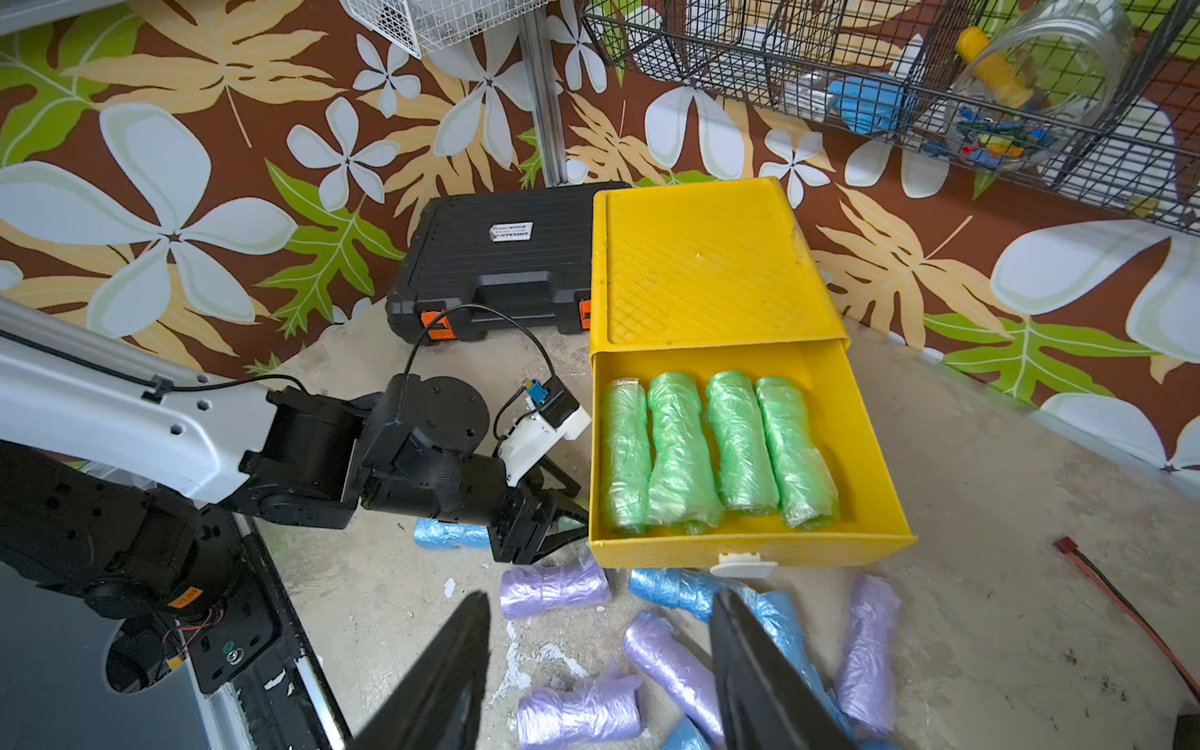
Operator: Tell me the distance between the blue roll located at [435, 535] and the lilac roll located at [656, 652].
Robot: 25 cm.
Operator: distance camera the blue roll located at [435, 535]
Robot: 44 cm.
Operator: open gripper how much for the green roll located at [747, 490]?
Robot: 3 cm.
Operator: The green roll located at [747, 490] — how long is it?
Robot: 10 cm.
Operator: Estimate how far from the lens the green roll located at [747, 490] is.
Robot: 28 cm.
